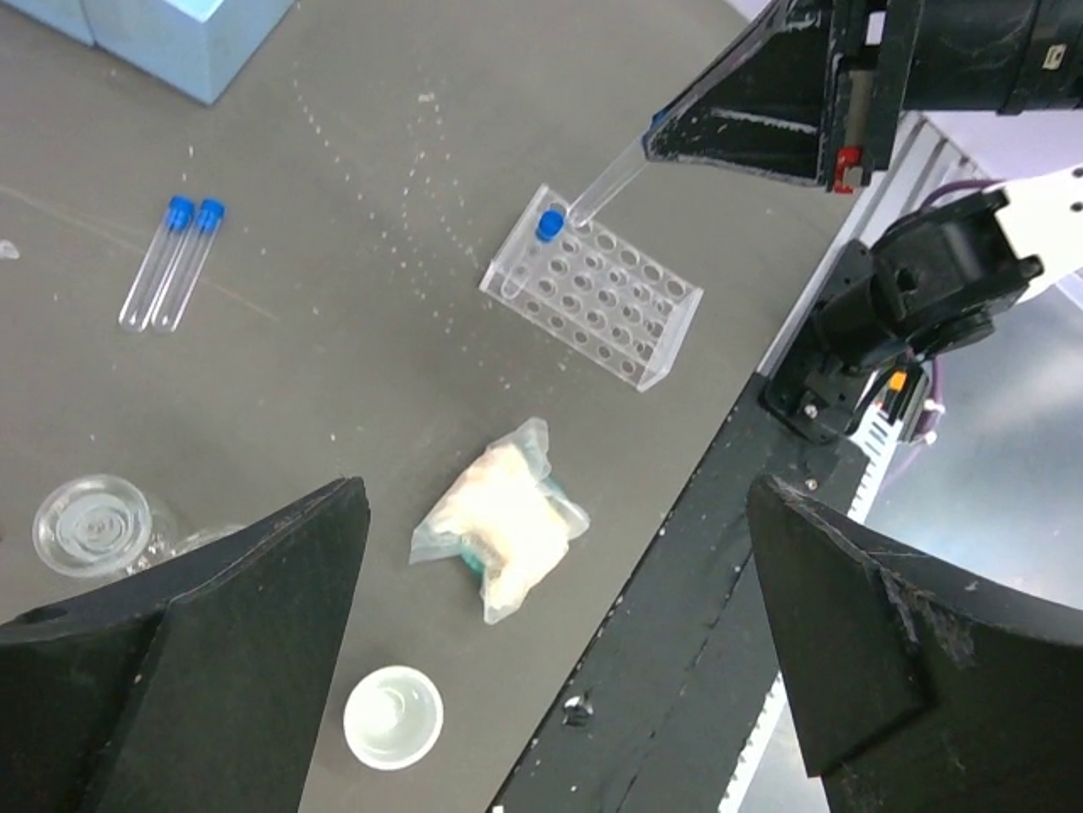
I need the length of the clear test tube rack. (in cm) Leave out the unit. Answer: 14.2
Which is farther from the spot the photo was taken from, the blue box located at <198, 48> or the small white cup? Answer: blue box
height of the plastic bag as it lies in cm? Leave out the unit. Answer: 3.6
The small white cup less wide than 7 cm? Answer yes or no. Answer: Yes
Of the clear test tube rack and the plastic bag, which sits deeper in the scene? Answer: clear test tube rack
